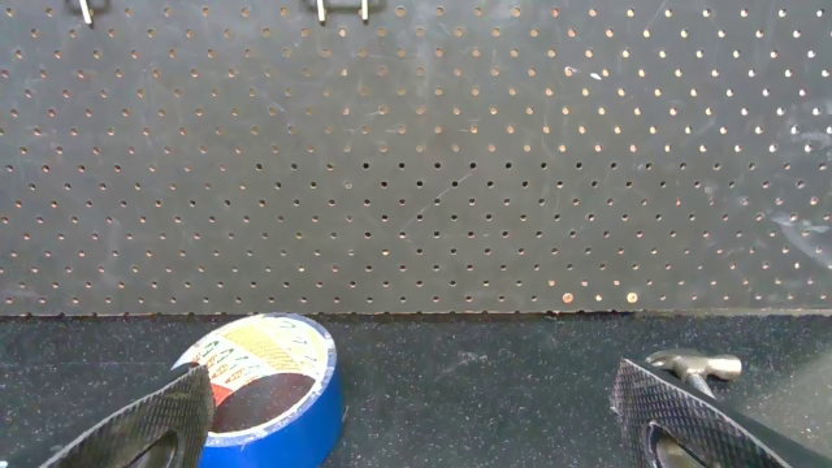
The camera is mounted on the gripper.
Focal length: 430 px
Operator: Quick one: left or right to back the gripper off from the blue tape roll at column 261, row 378?
Robot: Right
Operator: Is the hammer at column 696, row 368 situated to the left of the gripper? Reply YES or NO.
Robot: NO
Operator: Would the gripper's fingertips need to travel 17cm or less in a straight line to reach the pegboard at column 416, row 170? Reply YES or NO.
Robot: NO
Operator: The pegboard at column 416, row 170 is the goal: which vertical direction on screen gets the hammer at column 696, row 368 there?
Robot: Up
